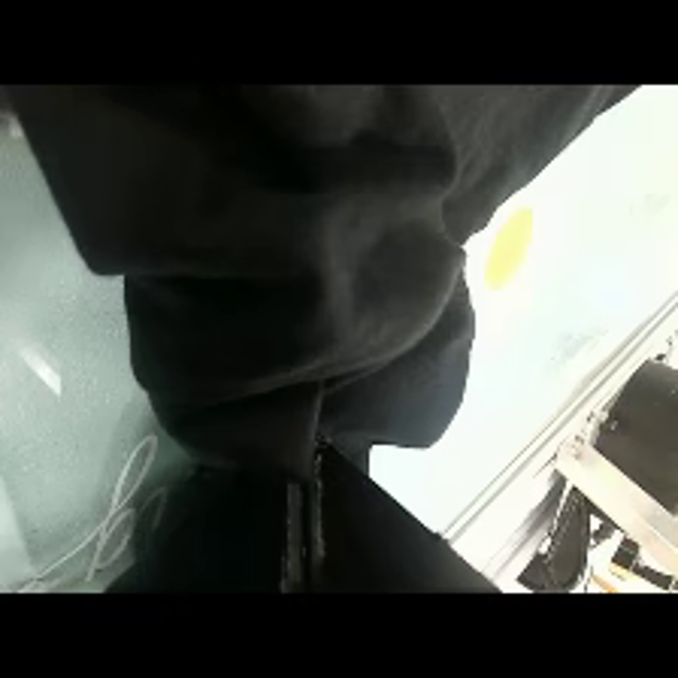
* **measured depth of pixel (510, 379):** 40.7 cm.
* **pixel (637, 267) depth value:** 49.7 cm.
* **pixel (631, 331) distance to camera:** 55.8 cm.
